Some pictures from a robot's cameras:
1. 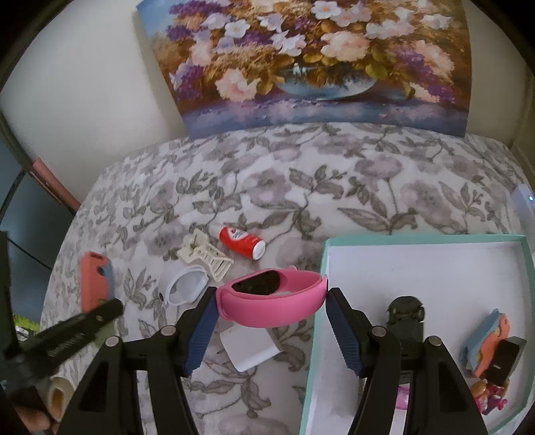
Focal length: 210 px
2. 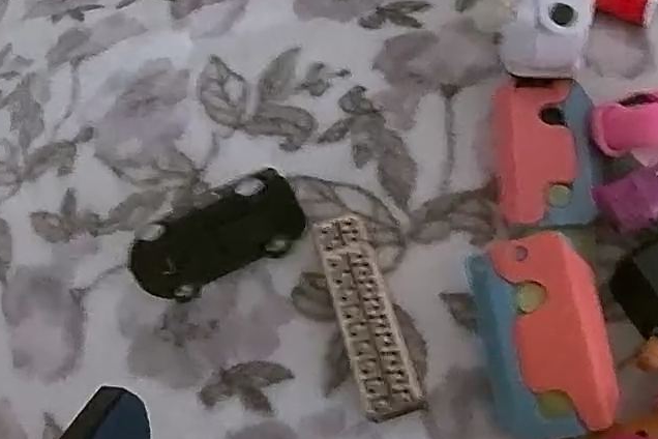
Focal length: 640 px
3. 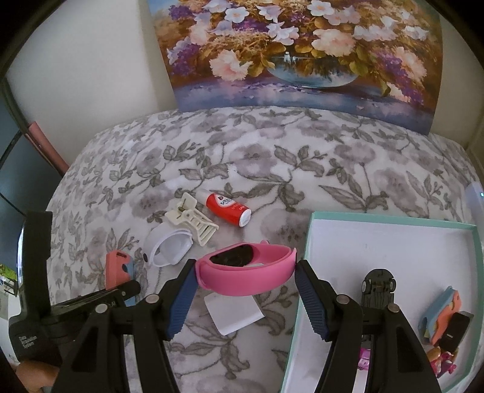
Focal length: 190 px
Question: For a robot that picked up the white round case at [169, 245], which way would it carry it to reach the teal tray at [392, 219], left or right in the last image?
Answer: right

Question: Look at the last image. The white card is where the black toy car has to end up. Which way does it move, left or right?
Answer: left

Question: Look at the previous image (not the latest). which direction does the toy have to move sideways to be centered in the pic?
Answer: left

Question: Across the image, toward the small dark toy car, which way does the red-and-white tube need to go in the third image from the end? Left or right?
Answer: right

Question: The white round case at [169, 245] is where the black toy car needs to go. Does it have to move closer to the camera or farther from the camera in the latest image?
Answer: farther

